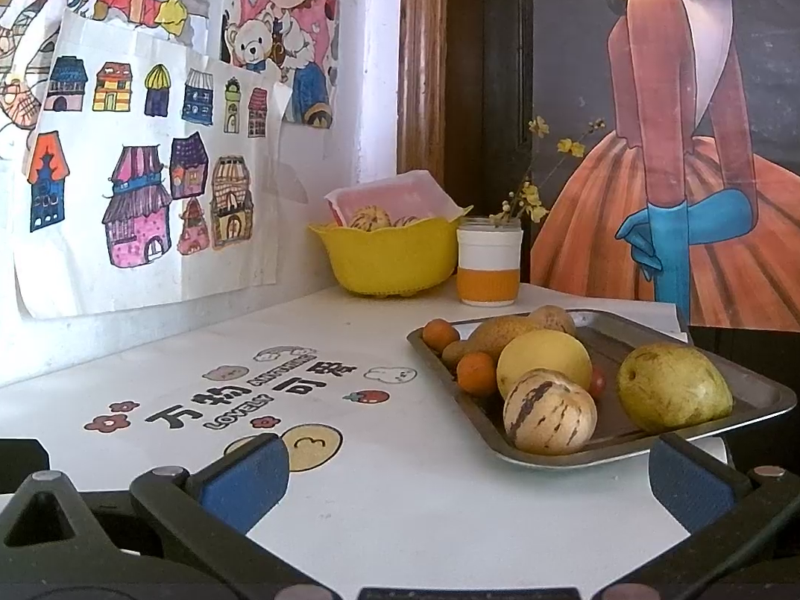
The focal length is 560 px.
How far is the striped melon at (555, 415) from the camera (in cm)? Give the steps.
Actual size ≈ 4.8 cm
Opposite edges: (505, 403), (596, 425)
Apparent size = √((596 − 505)² + (425 − 403)²) = 94 px
Distance from the camera = focal length × actual size ÷ apparent size = 560 × 4.8 ÷ 94 = 28.6 cm
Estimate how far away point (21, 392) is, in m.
0.31
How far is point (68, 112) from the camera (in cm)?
35.6
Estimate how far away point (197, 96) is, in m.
0.50
